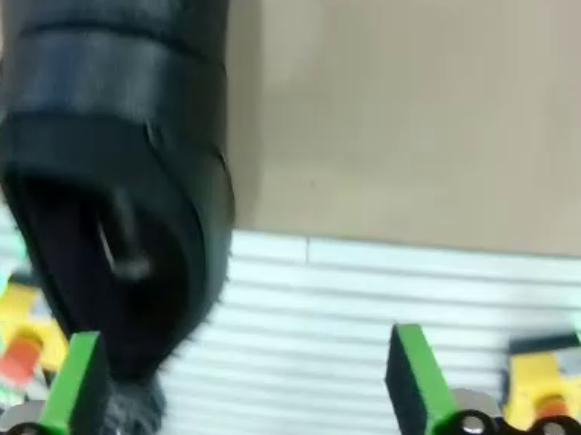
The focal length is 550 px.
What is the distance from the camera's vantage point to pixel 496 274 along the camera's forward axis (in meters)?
0.448

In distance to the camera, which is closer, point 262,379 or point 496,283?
point 496,283

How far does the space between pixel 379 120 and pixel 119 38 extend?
0.122 metres

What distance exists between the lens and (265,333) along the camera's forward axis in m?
0.524

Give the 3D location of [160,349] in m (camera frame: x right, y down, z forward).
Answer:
(-0.044, 0.045, 0.181)

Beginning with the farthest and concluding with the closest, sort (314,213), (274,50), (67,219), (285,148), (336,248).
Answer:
(336,248) > (314,213) > (285,148) > (274,50) > (67,219)

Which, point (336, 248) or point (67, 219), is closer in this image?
point (67, 219)

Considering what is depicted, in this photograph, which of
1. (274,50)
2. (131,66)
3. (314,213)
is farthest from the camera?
(314,213)

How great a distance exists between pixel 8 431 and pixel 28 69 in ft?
0.308

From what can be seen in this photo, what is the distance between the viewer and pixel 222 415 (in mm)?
622

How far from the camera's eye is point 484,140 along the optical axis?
0.226 m

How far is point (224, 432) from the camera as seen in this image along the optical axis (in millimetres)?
647

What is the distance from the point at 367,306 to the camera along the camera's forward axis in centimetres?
48.6

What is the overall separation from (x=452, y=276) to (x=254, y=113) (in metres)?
0.288

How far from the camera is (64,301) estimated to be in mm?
180

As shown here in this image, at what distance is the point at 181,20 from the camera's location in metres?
0.142

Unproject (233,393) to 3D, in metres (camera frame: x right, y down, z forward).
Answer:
(-0.061, 0.195, 0.593)

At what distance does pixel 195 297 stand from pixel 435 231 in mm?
132

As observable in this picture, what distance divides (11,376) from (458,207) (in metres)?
0.420

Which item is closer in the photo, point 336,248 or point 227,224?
point 227,224

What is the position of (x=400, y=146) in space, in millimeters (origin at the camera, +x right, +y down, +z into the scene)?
(47, -30, 232)

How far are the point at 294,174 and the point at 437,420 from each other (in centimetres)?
15.6

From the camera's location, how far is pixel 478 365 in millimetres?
523
